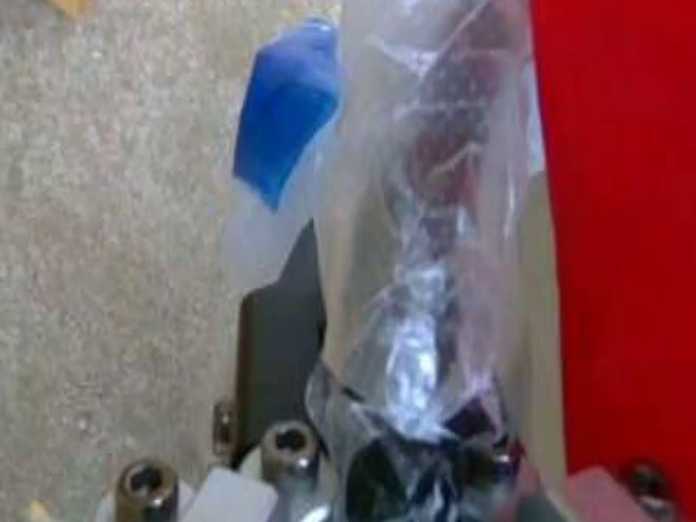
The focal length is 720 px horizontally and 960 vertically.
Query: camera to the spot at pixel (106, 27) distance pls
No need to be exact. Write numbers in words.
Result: Fifty-four centimetres.
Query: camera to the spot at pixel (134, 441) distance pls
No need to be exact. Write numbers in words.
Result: Forty-six centimetres.
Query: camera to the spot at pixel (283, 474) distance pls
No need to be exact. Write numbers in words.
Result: Ten centimetres.
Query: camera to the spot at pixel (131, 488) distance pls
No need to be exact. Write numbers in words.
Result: Ten centimetres.
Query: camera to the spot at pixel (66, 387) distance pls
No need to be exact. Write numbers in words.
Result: Forty-five centimetres.
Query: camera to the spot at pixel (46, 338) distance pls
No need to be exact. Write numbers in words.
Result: Forty-five centimetres.
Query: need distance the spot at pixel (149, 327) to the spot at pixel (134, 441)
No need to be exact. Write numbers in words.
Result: Six centimetres.
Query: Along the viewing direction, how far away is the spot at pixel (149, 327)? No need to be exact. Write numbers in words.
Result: Forty-nine centimetres.
